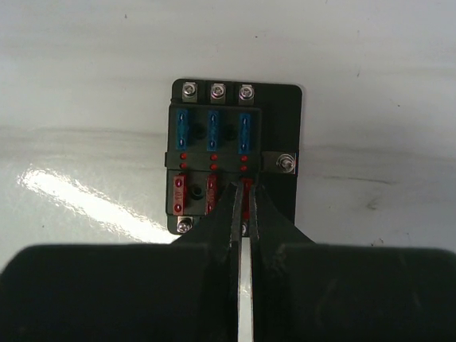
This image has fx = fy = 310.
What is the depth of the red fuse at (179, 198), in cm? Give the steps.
True size: about 2.1 cm
Edges: (179, 215), (180, 174)
Size in pixels = sqrt((180 - 179)^2 + (215 - 174)^2) = 41 px
Depth = focal length * true size / size in pixels = 310 * 2.1 / 41 = 15.9 cm
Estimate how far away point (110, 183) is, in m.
0.174
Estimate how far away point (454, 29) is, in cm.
17.5
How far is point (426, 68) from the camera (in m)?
0.176
